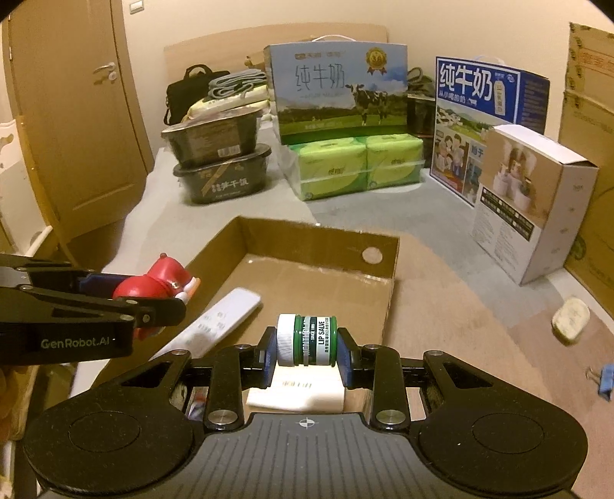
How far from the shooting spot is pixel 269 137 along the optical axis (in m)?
0.58

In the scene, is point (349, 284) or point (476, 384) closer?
point (476, 384)

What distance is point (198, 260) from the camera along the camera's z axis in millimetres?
310

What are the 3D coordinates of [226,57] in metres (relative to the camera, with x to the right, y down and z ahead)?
(-0.412, -1.092, 1.169)

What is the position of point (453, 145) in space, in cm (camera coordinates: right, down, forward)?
(28.9, -23.6, 47.3)

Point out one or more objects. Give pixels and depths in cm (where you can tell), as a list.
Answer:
- white lid [286, 339]: 12.9 cm
- blue binder clip [604, 378]
- white remote control [215, 326]: 27.7 cm
- white flat packet [297, 395]: 23.3 cm

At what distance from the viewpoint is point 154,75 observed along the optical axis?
115.3cm

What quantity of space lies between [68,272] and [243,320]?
0.648 ft

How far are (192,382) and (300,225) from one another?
275 millimetres

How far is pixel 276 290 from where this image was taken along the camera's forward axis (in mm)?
346

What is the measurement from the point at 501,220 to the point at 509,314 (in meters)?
0.13

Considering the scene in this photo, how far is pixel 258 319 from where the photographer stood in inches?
12.37

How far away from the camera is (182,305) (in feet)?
0.54

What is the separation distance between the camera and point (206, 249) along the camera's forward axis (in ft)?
1.05

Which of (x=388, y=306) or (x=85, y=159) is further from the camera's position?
(x=85, y=159)

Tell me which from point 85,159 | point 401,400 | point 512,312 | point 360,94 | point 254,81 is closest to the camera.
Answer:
point 401,400

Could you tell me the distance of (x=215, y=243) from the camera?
33.4 centimetres

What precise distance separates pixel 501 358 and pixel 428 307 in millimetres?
107
